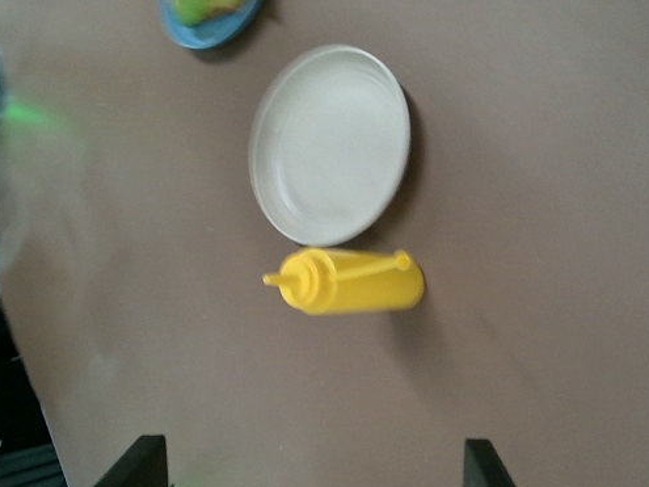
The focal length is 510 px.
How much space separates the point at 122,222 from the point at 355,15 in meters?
0.470

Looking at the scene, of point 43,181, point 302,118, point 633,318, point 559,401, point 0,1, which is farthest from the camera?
point 0,1

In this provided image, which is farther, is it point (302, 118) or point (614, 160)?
point (302, 118)

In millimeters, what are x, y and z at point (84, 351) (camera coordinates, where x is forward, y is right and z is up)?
(832, -387, -174)

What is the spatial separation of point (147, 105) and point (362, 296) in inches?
21.53

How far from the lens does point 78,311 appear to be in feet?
2.807

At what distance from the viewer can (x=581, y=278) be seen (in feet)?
1.224

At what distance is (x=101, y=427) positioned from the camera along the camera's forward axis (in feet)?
2.578

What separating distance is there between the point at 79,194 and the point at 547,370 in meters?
0.790

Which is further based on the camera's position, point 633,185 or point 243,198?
point 243,198

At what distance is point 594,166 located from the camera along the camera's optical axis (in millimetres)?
376

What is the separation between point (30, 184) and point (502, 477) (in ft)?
3.542

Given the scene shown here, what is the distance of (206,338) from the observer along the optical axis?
0.646 metres

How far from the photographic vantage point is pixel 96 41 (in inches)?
34.66

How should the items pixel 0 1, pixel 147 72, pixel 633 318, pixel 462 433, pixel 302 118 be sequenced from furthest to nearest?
pixel 0 1, pixel 147 72, pixel 302 118, pixel 462 433, pixel 633 318

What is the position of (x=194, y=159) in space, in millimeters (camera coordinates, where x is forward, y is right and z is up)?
(689, -171, 111)

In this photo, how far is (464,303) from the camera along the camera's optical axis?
1.411 feet

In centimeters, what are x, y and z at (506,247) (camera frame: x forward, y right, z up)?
(41.2, 15.1, -0.3)

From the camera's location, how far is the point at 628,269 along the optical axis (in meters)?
0.354

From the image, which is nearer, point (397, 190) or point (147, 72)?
point (397, 190)

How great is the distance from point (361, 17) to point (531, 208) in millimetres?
274

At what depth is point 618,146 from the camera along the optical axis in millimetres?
366

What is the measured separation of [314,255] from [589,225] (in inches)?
8.30
